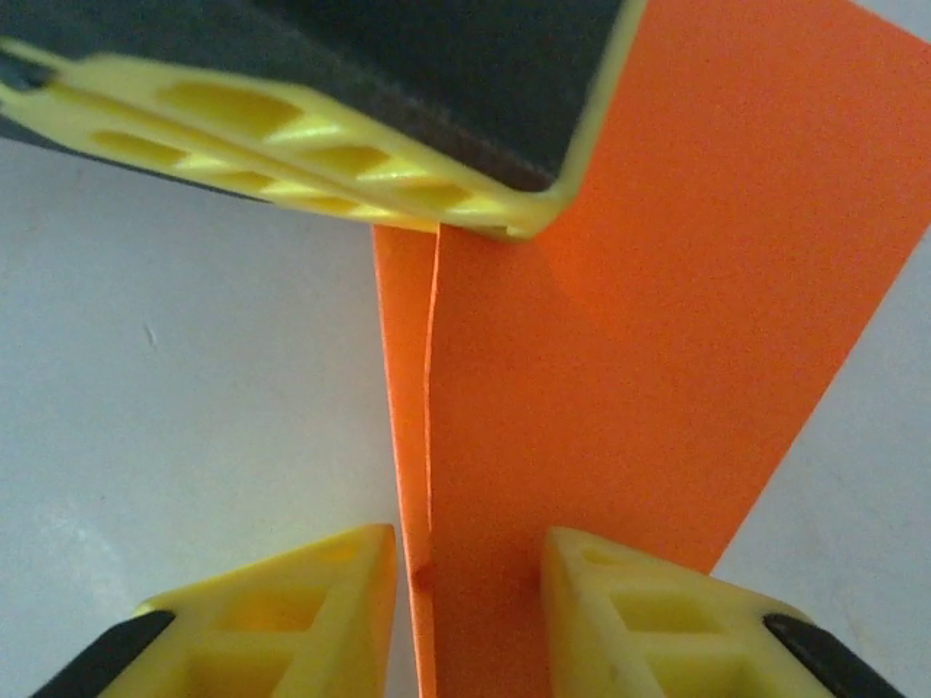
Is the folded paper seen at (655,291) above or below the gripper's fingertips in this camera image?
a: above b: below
a: above

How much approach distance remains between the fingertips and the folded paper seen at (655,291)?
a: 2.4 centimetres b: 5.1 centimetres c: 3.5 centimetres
c: 3.5 centimetres

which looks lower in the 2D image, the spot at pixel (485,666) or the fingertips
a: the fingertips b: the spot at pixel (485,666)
b: the spot at pixel (485,666)

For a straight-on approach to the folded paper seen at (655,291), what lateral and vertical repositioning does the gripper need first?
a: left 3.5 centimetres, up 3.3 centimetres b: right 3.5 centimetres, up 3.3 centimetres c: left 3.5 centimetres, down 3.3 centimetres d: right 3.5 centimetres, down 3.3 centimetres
b: right 3.5 centimetres, up 3.3 centimetres

